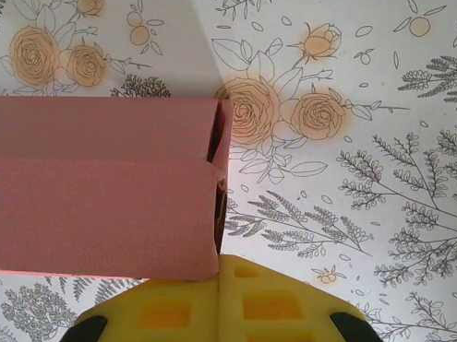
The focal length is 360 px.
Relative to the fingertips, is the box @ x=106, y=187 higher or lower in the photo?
The box @ x=106, y=187 is higher in the photo.

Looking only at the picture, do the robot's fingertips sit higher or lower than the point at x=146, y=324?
The robot's fingertips are higher in the picture.

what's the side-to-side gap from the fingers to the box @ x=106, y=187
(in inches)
Close to 1.0 in left.

